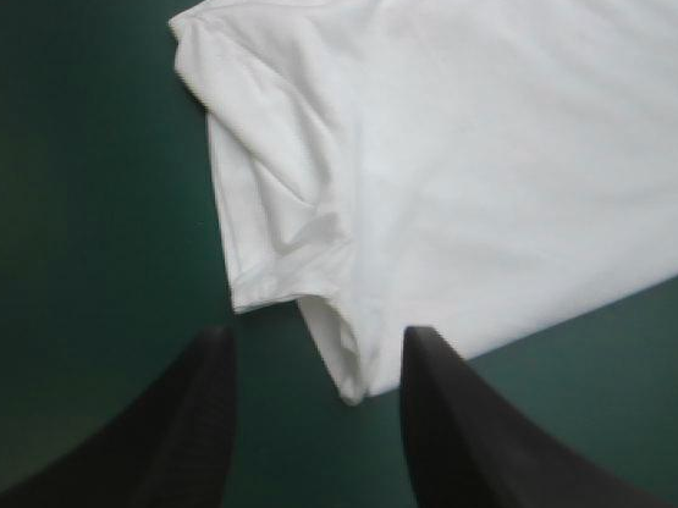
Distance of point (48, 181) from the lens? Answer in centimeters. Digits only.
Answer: 38.5
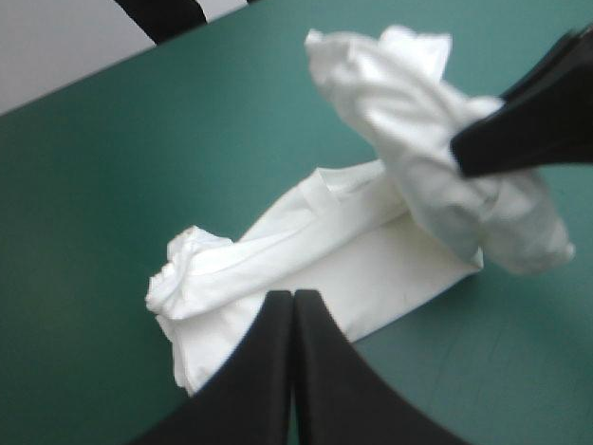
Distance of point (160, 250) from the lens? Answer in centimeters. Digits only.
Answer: 45.6
